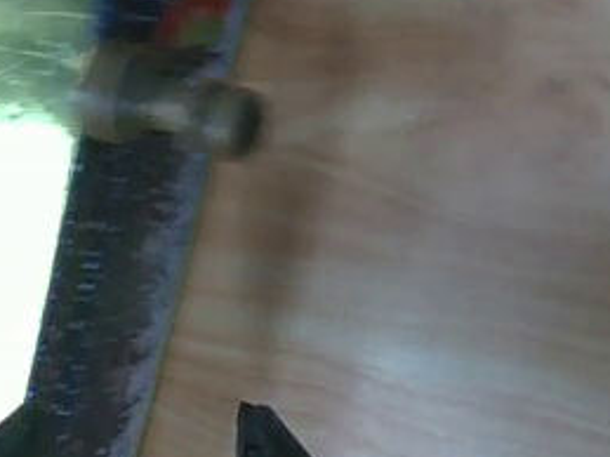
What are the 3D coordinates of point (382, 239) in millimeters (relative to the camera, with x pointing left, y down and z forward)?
(-13, 2, 187)

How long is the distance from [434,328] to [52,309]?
6.7 cm

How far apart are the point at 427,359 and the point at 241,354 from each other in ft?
0.136

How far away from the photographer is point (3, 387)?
0.222 meters

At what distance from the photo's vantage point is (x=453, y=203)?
7.06 inches

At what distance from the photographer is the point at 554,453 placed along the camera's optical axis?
172mm

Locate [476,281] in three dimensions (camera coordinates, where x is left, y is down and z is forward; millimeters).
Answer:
(-29, 9, 178)

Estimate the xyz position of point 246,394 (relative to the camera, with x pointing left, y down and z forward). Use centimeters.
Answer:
(1.3, 3.4, 20.6)

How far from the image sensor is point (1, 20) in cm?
20.7

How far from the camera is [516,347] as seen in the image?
0.573 feet

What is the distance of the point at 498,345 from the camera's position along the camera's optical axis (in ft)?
0.578

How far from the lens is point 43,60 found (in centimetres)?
20.5

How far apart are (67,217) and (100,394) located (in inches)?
1.85

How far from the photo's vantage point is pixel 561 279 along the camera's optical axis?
17.0cm

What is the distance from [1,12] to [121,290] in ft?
0.221

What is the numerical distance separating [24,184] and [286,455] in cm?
11.8

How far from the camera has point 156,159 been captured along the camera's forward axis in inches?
7.07
